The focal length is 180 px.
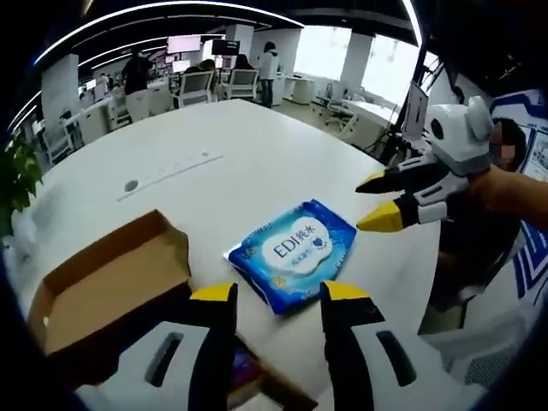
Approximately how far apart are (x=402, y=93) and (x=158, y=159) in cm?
482.4

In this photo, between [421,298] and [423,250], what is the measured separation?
125mm

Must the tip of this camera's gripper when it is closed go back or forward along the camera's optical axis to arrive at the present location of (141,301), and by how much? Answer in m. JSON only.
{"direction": "back", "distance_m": 0.020}

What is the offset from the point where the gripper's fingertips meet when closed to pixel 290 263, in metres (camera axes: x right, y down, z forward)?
(0.015, 0.024, 0.093)

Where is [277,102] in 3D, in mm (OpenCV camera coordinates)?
(-58, -2305, 3671)

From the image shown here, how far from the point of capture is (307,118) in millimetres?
3281

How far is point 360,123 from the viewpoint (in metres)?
2.161

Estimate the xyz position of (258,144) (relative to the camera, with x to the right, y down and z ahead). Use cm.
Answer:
(-6.5, -17.5, 51.1)

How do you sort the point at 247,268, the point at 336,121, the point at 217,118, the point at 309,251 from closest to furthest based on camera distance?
1. the point at 247,268
2. the point at 309,251
3. the point at 217,118
4. the point at 336,121

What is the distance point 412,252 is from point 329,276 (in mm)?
227

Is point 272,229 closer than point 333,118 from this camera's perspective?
Yes

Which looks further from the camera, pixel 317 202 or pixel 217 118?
pixel 217 118

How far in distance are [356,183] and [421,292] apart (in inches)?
12.12

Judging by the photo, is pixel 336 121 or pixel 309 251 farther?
pixel 336 121

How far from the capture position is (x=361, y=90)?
3.586m

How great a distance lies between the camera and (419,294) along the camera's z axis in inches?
8.87

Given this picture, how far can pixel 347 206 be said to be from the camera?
365mm

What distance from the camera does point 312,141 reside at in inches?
23.08

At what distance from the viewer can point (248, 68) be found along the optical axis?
236.4 cm

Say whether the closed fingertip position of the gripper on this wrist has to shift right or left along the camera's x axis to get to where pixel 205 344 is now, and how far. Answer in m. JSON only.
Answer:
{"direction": "left", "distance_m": 0.025}

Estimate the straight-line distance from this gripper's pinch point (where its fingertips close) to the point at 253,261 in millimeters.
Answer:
95

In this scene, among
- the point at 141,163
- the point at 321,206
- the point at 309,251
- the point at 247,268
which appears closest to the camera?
the point at 247,268

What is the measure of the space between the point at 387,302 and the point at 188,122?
81.0 cm

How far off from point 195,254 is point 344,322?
0.228m

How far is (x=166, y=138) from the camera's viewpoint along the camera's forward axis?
0.489 meters

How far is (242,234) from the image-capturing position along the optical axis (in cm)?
28.0

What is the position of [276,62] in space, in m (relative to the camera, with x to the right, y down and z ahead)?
(-0.081, -2.682, 2.665)
